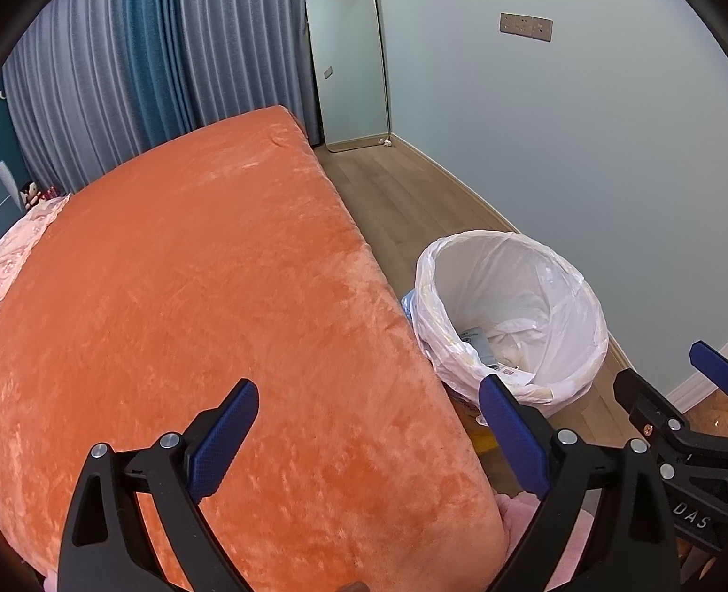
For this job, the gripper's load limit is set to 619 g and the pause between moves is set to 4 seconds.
Query: What is the Euclidean distance between the surface at (388, 74) and the liner at (507, 273)?
Result: 189 cm
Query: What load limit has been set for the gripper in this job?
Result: The load limit for the gripper is set to 619 g.
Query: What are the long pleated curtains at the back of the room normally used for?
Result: They are normally used to cover a window and block light.
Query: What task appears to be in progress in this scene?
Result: The task appears to be tidying a bedroom, although the exact step is not clear.
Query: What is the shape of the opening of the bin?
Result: Round
Query: How far is the surface at (388, 74) from where the picture was taken?
Result: 157 cm
